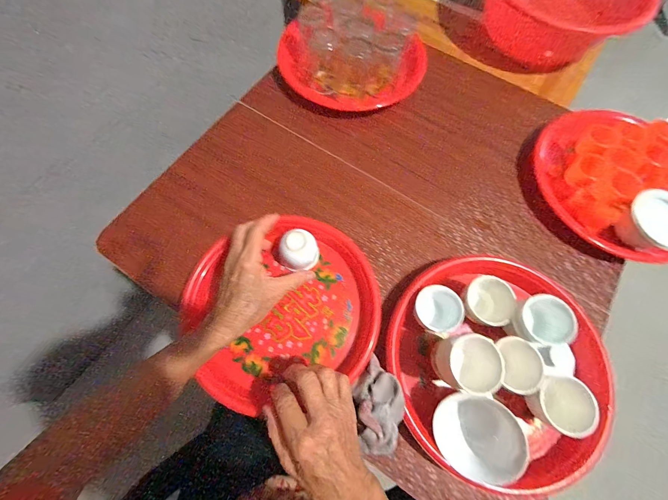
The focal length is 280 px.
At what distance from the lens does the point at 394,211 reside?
1.435 ft

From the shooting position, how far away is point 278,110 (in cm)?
49.2

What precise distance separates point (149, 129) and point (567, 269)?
0.760 meters

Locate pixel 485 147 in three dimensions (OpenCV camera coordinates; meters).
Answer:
(0.252, -0.172, 0.471)

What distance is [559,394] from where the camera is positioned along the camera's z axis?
0.330m

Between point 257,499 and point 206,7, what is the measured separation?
80.9cm

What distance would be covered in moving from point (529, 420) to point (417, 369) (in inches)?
5.34

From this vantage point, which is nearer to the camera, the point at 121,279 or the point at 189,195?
the point at 121,279

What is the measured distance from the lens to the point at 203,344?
292 mm

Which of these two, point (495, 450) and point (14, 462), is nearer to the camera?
point (14, 462)

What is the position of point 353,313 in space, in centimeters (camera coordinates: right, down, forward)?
(2.5, 8.4, 36.9)

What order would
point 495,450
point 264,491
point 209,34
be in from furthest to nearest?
1. point 209,34
2. point 264,491
3. point 495,450

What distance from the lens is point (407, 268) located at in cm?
40.1

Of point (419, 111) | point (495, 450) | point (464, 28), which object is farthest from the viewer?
point (464, 28)

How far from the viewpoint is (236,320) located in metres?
0.298

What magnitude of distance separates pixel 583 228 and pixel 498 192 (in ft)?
0.393

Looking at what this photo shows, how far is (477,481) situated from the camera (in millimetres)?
291

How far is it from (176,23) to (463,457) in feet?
2.524

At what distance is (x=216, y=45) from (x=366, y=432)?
0.741 meters

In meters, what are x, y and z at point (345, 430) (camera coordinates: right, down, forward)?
(0.010, 0.171, 0.267)

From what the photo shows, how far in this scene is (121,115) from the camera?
0.494 m

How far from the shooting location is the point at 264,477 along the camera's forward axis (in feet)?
1.263
